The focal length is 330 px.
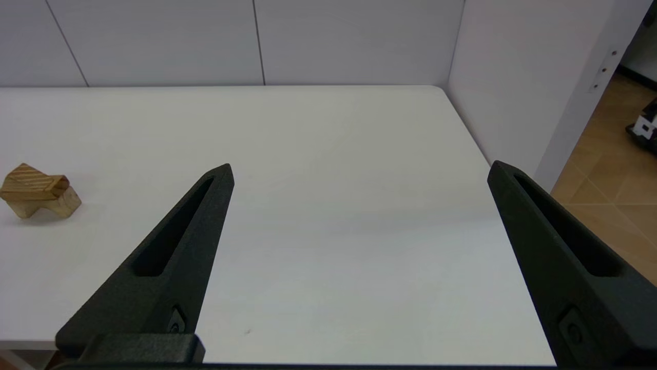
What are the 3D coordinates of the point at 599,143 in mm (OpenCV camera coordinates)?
(1670, -276, 2033)

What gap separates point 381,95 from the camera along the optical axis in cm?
63.4

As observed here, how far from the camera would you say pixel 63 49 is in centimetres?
63.4

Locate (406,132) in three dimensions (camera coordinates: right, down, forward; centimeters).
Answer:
(12.1, -8.7, 52.3)

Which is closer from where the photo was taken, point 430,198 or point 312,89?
point 430,198

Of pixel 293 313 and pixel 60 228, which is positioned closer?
pixel 293 313

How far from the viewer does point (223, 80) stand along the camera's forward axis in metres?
0.669

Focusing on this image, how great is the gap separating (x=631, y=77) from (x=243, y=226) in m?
3.534

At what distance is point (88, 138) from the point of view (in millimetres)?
528

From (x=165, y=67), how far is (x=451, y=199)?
0.593 metres

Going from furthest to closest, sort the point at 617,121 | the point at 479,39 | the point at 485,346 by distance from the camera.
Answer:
the point at 617,121 > the point at 479,39 > the point at 485,346

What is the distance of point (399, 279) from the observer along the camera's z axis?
1.023ft

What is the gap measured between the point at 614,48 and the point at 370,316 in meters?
0.292

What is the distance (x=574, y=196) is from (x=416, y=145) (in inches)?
63.47

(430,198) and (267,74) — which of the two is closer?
(430,198)

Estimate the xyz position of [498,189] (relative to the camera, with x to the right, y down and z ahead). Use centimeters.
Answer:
(6.1, 0.1, 11.9)

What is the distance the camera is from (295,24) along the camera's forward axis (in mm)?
600

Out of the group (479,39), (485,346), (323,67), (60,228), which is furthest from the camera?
(323,67)

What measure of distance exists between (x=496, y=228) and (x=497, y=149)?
133 mm

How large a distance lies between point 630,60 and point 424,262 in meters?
3.439

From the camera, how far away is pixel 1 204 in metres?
0.404

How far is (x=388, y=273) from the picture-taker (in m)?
0.317

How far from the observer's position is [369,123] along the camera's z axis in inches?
21.58
